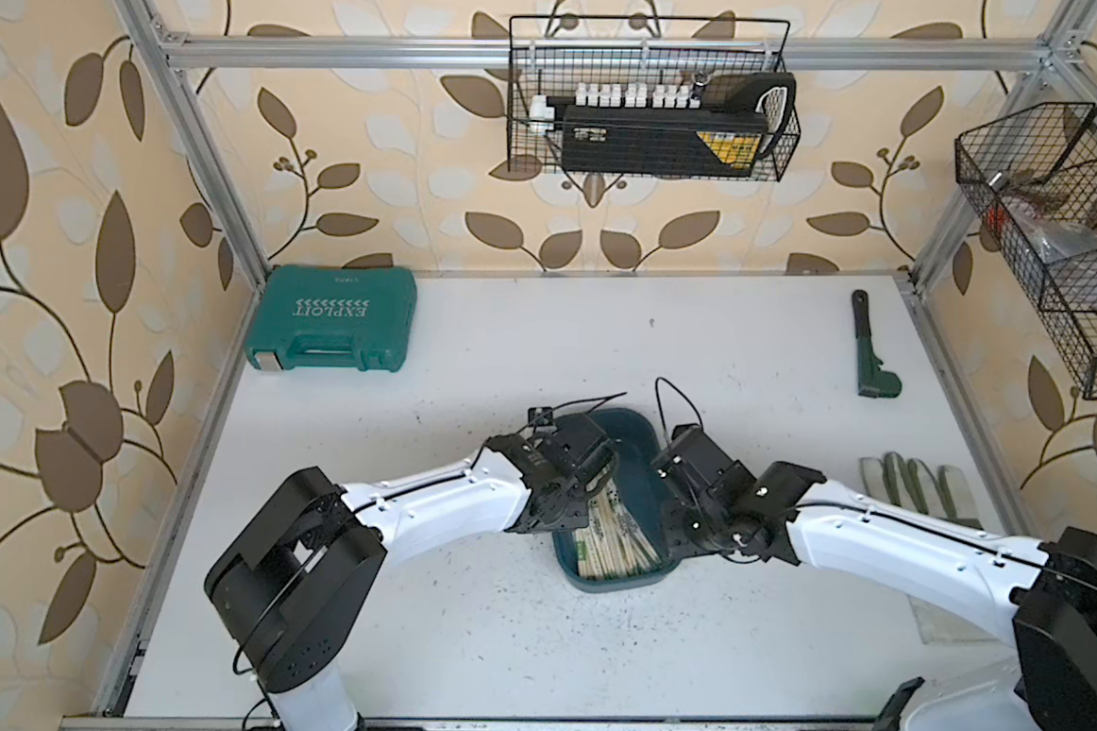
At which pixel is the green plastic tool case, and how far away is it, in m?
(355, 315), 1.104 m
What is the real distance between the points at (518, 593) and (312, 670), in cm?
42.9
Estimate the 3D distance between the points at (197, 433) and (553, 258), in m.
0.65
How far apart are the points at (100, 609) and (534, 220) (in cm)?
81.3
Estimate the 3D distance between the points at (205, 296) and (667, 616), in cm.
82.2
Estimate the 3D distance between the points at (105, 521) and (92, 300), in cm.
27.2
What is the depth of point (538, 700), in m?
0.81
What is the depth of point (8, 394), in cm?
70.8
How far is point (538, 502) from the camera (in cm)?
64.3
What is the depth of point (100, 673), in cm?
85.9
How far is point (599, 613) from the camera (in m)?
0.86
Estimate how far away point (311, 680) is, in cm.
49.7
